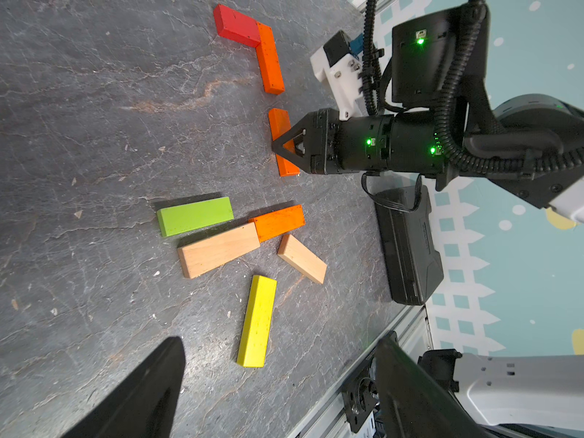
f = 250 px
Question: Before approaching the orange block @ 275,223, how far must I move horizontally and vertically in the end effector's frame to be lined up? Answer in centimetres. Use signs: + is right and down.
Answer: -0.1, 6.5

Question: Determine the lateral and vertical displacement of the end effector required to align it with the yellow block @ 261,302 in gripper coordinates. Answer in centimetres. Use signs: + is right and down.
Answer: -1.8, 12.5

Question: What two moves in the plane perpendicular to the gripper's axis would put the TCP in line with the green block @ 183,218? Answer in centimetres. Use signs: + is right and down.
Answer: -9.0, 2.3

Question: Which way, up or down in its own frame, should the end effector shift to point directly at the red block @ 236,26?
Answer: up

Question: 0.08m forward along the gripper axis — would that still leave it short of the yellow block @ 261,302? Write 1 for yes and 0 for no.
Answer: 1

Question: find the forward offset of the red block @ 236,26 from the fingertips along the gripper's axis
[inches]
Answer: 12.6

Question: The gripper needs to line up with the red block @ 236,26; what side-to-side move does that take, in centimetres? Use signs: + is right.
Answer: -5.2

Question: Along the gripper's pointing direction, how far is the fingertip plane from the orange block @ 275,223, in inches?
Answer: 8.4

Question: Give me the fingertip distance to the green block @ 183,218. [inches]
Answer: 6.8

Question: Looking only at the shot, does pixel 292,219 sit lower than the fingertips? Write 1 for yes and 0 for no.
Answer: 0

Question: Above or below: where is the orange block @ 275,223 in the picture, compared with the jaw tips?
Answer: above

